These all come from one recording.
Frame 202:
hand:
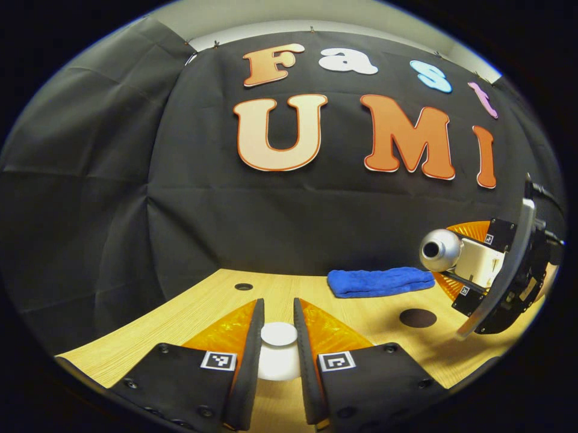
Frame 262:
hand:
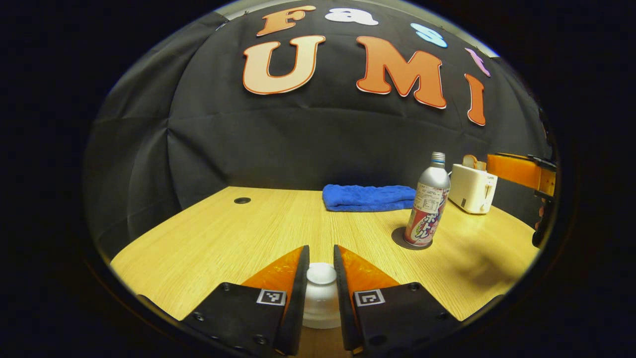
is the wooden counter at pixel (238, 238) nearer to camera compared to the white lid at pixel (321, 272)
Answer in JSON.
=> {"answer": false}
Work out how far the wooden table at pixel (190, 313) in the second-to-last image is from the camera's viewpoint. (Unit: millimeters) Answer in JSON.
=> {"answer_mm": 341}
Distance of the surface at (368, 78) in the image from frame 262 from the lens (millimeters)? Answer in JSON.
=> {"answer_mm": 397}
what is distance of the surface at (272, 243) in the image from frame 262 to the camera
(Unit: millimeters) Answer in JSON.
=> {"answer_mm": 276}
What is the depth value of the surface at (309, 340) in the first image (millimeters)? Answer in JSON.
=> {"answer_mm": 82}
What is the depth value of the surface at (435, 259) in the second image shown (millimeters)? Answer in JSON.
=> {"answer_mm": 190}
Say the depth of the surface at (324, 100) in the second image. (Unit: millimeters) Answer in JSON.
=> {"answer_mm": 457}
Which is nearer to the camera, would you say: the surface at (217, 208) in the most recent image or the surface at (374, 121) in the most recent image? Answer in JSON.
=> {"answer": "surface at (217, 208) in the most recent image"}
